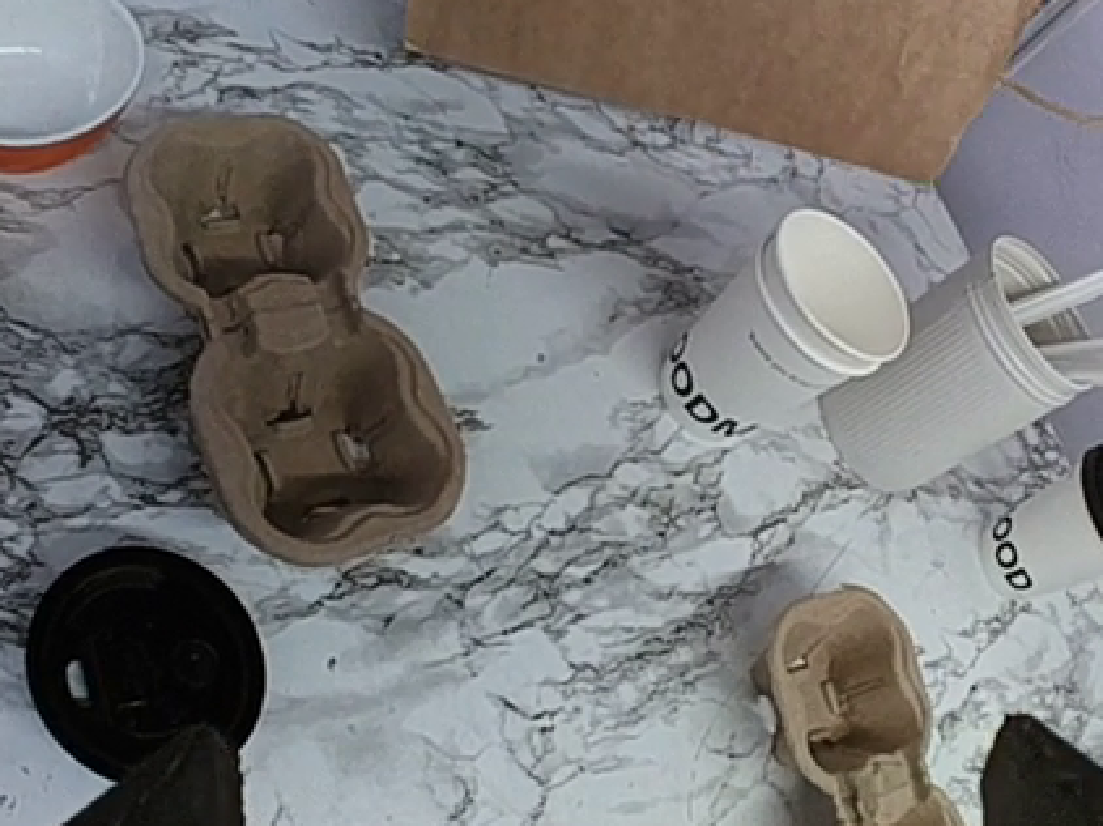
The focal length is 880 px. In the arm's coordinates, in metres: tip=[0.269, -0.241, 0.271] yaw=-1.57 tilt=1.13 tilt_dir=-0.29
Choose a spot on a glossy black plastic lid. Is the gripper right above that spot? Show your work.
Glossy black plastic lid: at (147, 652)
Going straight down, the gripper lands at: (250, 822)
Error right in the image ≈ -0.048 m
Error up in the image ≈ 0.058 m
Image right, in the arm's axes = (cos(yaw), sin(yaw)) = (cos(-1.57), sin(-1.57)) = (0.001, -1.000)
Image up, in the arm's axes = (-sin(yaw), cos(yaw)) = (1.000, 0.001)
Move = error right * image right + error up * image up = -0.048 * (0.001, -1.000) + 0.058 * (1.000, 0.001) = (0.058, 0.048) m
New position = tip + move = (0.269, -0.241) + (0.058, 0.048) = (0.327, -0.193) m
Length of the move = sqrt(0.058^2 + 0.048^2) = 0.075 m
Lined up (within 0.02 m)? 0.075 >= 0.02, so no
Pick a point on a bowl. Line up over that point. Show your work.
Bowl: at (24, 58)
Going straight down, the gripper lands at: (250, 822)
Error right in the image ≈ -0.189 m
Error up in the image ≈ 0.309 m
Image right, in the arm's axes = (cos(yaw), sin(yaw)) = (cos(-1.57), sin(-1.57)) = (0.001, -1.000)
Image up, in the arm's axes = (-sin(yaw), cos(yaw)) = (1.000, 0.001)
Move = error right * image right + error up * image up = -0.189 * (0.001, -1.000) + 0.309 * (1.000, 0.001) = (0.309, 0.189) m
New position = tip + move = (0.269, -0.241) + (0.309, 0.189) = (0.578, -0.052) m
Length of the move = sqrt(0.309^2 + 0.189^2) = 0.362 m
Lined up before moving (within 0.02 m)? 0.362 >= 0.02, so no
